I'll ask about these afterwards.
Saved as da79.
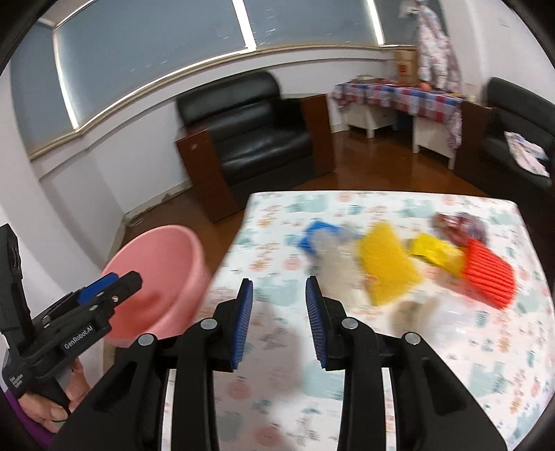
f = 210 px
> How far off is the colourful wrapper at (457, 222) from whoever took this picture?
Around 21.2 cm.
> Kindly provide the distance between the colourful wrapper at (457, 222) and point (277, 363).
Around 28.0 cm.
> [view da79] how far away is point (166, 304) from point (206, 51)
Around 177.0 cm.
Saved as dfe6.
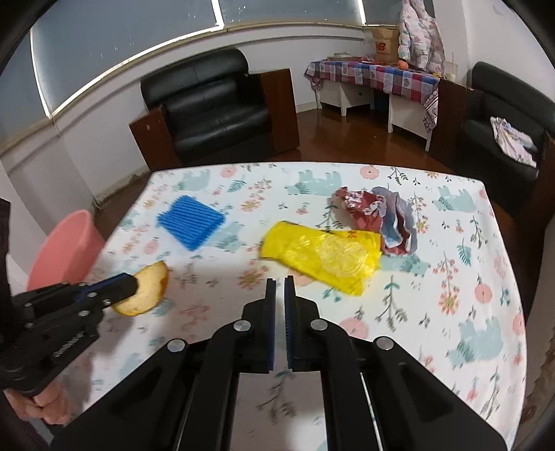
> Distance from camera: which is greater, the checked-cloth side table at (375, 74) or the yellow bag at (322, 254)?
The checked-cloth side table.
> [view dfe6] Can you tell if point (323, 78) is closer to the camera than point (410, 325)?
No.
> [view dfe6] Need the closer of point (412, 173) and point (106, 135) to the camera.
Point (412, 173).
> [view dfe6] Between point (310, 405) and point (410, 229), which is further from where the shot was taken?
Point (410, 229).
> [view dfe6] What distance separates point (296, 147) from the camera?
Around 131.3 cm.
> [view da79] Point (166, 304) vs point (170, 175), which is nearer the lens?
Point (166, 304).
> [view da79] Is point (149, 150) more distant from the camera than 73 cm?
Yes.
